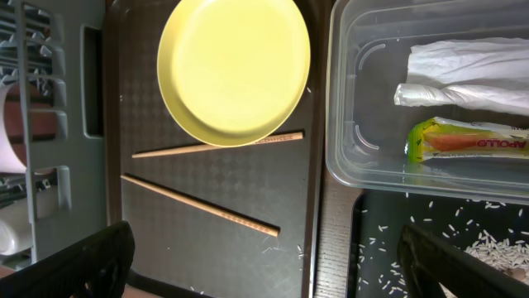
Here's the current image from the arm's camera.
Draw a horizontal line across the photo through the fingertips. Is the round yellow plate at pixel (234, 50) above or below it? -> above
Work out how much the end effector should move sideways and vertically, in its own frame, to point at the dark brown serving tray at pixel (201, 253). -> left: 8.2 centimetres, down: 20.3 centimetres
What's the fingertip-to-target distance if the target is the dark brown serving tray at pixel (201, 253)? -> 29.1 centimetres
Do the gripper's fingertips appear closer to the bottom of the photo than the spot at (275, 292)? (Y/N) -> N
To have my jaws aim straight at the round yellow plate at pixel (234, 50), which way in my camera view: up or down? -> up
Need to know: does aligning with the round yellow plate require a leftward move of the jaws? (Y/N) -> Y
